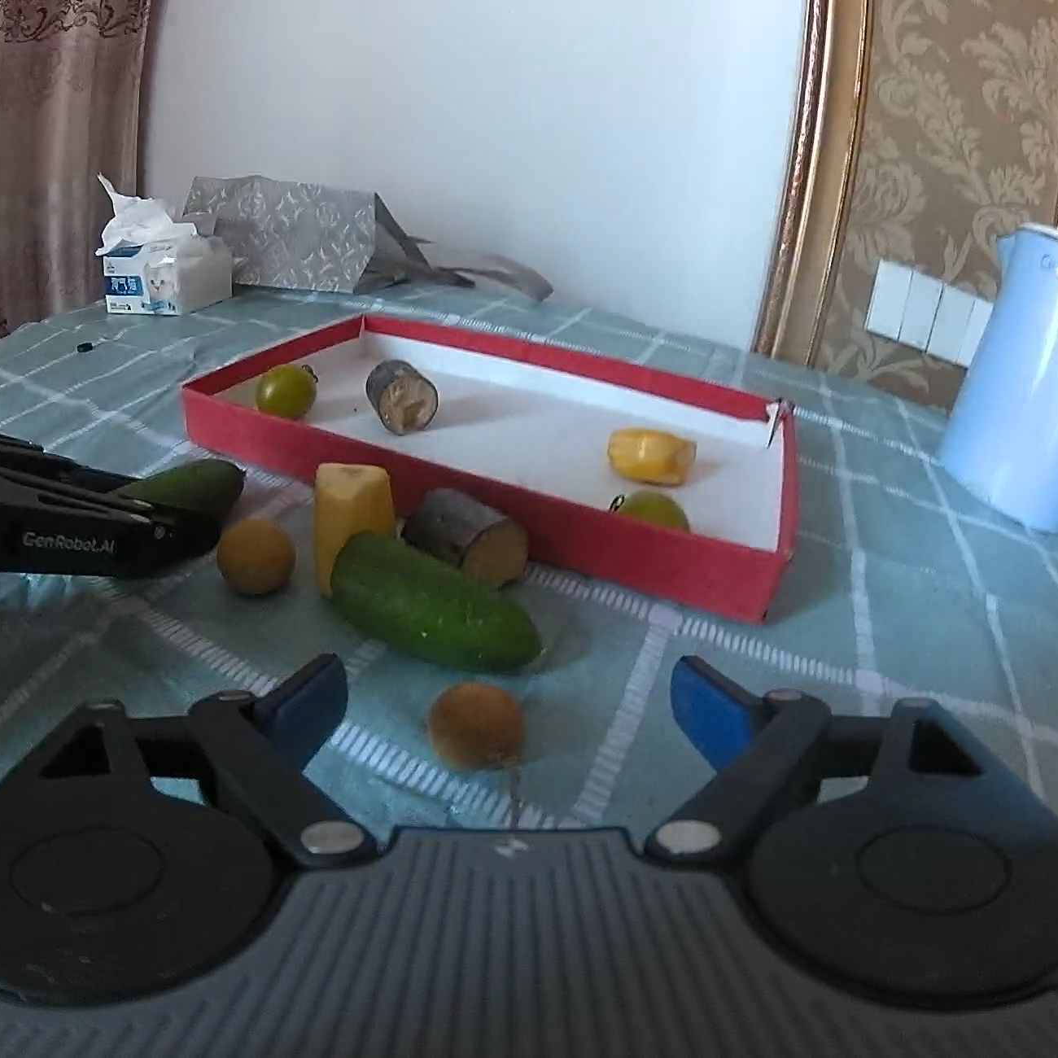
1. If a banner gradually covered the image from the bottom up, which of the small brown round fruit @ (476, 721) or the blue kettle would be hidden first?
the small brown round fruit
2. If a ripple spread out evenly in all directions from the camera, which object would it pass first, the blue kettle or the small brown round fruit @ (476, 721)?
the small brown round fruit
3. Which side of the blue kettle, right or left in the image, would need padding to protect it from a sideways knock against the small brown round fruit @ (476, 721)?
left
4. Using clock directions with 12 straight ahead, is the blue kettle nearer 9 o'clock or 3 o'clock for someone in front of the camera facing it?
9 o'clock
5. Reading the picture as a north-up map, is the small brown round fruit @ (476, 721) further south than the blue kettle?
yes
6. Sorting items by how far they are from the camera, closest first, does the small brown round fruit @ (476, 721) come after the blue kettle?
no
